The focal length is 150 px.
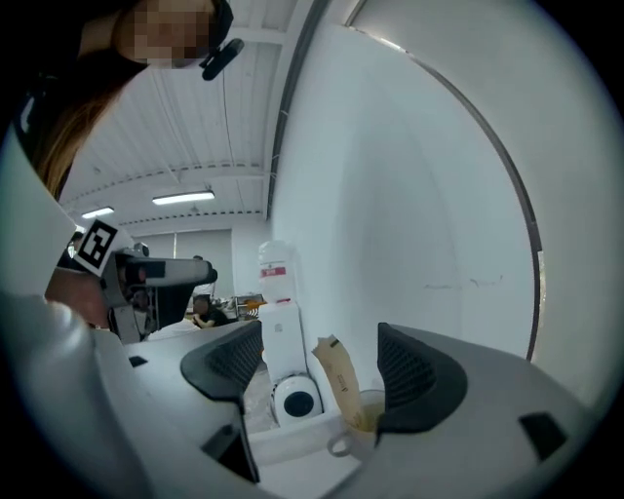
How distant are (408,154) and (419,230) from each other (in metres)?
0.140

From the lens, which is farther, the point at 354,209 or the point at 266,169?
the point at 266,169

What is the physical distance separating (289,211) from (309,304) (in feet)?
2.851

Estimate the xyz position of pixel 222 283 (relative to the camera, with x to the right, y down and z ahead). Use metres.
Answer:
(-2.790, 0.988, 4.070)

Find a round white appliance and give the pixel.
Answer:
[294, 401]

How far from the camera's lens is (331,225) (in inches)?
21.19

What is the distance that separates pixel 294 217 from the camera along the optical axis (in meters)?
1.128

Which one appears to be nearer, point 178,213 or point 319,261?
point 319,261

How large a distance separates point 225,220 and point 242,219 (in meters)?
0.531

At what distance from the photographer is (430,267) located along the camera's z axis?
7.61 inches

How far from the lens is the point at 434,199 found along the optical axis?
0.590ft

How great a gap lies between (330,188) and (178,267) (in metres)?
0.519

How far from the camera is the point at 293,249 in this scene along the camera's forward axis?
3.960 feet

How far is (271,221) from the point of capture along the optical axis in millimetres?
4109

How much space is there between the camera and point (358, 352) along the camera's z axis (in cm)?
37.8

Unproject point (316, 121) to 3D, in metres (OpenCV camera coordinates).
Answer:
(0.015, -0.669, 0.614)

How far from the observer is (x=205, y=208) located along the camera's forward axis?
3.569m

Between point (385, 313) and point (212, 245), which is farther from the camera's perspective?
point (212, 245)
